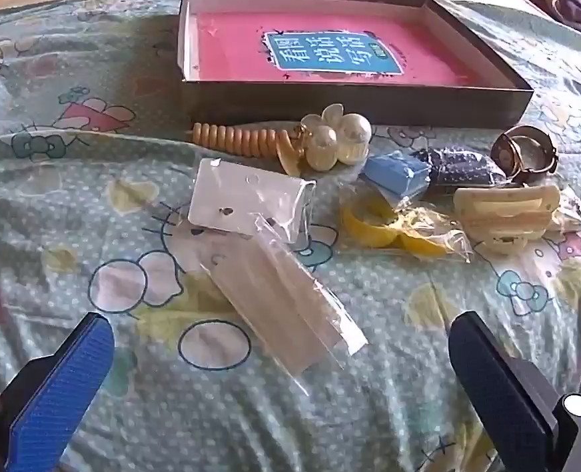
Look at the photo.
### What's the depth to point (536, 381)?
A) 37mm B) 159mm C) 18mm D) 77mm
D)

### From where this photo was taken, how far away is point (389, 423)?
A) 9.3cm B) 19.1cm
B)

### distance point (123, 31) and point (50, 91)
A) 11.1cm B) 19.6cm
A)

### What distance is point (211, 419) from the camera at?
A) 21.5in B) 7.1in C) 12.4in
B)

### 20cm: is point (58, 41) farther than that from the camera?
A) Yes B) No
A)

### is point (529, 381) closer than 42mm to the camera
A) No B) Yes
A)

